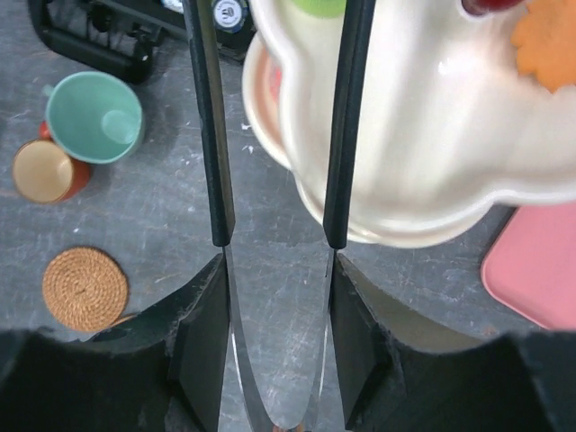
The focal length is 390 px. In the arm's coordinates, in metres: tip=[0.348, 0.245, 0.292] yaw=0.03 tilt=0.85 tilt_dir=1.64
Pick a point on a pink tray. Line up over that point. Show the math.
Pink tray: at (569, 247)
Where the gripper would land: (293, 222)
Error right in the image ≈ 0.296 m
Error up in the image ≈ -0.025 m
Image right, in the arm's axes = (cos(yaw), sin(yaw)) = (cos(0.03), sin(0.03)) = (1.000, 0.030)
Image up, in the arm's axes = (-sin(yaw), cos(yaw)) = (-0.030, 1.000)
Move = error right * image right + error up * image up = 0.296 * (1.000, 0.030) + (-0.025) * (-0.030, 1.000) = (0.297, -0.016) m
New position = tip + move = (0.348, 0.245) + (0.297, -0.016) = (0.645, 0.229) m
Distance to move = sqrt(0.297^2 + (-0.016)^2) = 0.297 m
Lined up before the move (within 0.02 m)? 0.297 >= 0.02, so no
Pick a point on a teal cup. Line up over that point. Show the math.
Teal cup: at (94, 116)
Where the gripper would land: (293, 222)
Error right in the image ≈ -0.217 m
Error up in the image ≈ 0.116 m
Image right, in the arm's axes = (cos(yaw), sin(yaw)) = (cos(0.03), sin(0.03)) = (1.000, 0.030)
Image up, in the arm's axes = (-sin(yaw), cos(yaw)) = (-0.030, 1.000)
Move = error right * image right + error up * image up = -0.217 * (1.000, 0.030) + 0.116 * (-0.030, 1.000) = (-0.220, 0.109) m
New position = tip + move = (0.348, 0.245) + (-0.220, 0.109) = (0.128, 0.354) m
Distance to move = sqrt((-0.220)^2 + 0.109^2) = 0.246 m
Lined up before the move (within 0.02 m)? 0.246 >= 0.02, so no
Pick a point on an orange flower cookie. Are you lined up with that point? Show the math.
Orange flower cookie: at (566, 40)
Where the gripper would land: (293, 222)
Error right in the image ≈ 0.120 m
Error up in the image ≈ 0.092 m
Image right, in the arm's axes = (cos(yaw), sin(yaw)) = (cos(0.03), sin(0.03)) = (1.000, 0.030)
Image up, in the arm's axes = (-sin(yaw), cos(yaw)) = (-0.030, 1.000)
Move = error right * image right + error up * image up = 0.120 * (1.000, 0.030) + 0.092 * (-0.030, 1.000) = (0.117, 0.096) m
New position = tip + move = (0.348, 0.245) + (0.117, 0.096) = (0.465, 0.341) m
Distance to move = sqrt(0.117^2 + 0.096^2) = 0.151 m
Lined up (within 0.02 m)? 0.151 >= 0.02, so no
